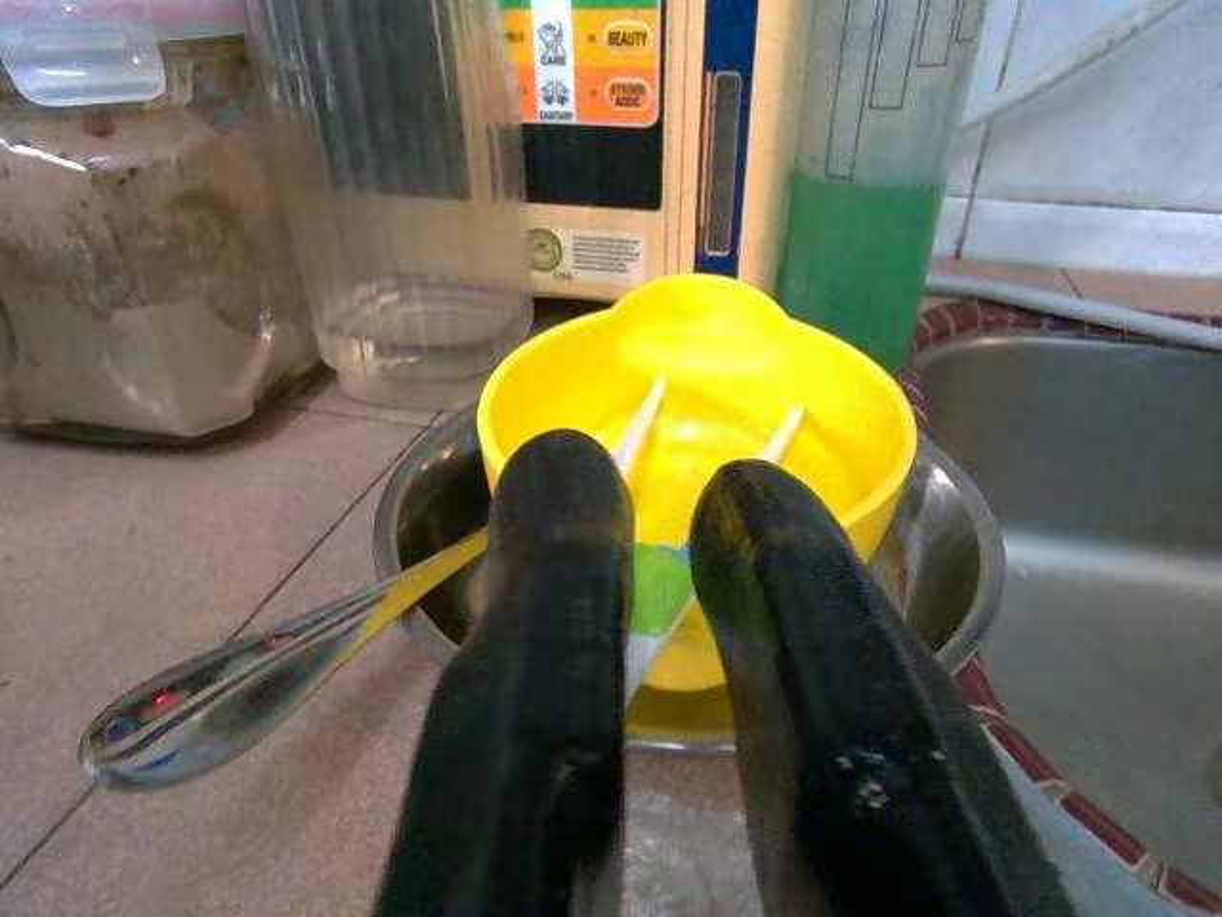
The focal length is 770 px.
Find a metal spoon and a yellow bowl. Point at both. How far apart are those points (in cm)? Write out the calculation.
Metal spoon: at (197, 715), depth ≈ 12.7 cm
Yellow bowl: at (736, 362), depth ≈ 23.9 cm
Gap in the image plane ≈ 12.9 cm
Depth gap = 23.9 - 12.7 = 11.2 cm
Total distance = √(gap in the image plane² + depth gap²) = √(12.9² + 11.2²) = 17.1 cm
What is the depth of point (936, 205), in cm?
29.8
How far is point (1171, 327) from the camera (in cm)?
38.0
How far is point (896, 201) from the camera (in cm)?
28.8
